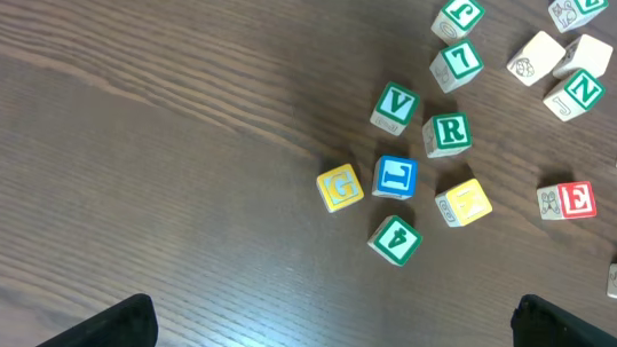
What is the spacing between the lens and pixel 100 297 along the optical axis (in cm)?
31.4

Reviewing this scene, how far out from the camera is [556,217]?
0.988 ft

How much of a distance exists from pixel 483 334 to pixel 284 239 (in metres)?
0.189

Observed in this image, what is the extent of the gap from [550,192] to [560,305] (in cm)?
10.0

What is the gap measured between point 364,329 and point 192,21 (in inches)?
12.55

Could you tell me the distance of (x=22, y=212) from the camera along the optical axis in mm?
328

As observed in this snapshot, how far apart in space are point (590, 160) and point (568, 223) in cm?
6.4

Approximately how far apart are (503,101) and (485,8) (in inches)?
3.77

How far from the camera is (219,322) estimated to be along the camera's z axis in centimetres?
30.9

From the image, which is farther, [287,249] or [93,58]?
[93,58]

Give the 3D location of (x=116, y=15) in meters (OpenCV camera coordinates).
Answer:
(-0.179, -0.147, 0.361)

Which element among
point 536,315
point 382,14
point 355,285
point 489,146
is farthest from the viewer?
point 382,14

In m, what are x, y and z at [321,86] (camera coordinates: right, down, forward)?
(0.012, -0.080, 0.345)

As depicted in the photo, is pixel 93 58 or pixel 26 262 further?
pixel 93 58

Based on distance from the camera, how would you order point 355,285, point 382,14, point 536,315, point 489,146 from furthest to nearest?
1. point 382,14
2. point 489,146
3. point 355,285
4. point 536,315

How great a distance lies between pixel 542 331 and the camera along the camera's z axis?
3.11 inches

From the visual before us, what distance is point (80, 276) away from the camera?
1.041ft

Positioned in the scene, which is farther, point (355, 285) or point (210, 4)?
point (210, 4)

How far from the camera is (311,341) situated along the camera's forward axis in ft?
1.001

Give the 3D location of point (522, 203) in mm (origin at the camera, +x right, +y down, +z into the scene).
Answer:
(194, 27, 323)

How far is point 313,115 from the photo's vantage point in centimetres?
34.0

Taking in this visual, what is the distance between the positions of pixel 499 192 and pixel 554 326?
0.915 feet

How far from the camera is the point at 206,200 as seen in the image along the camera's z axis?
1.075ft
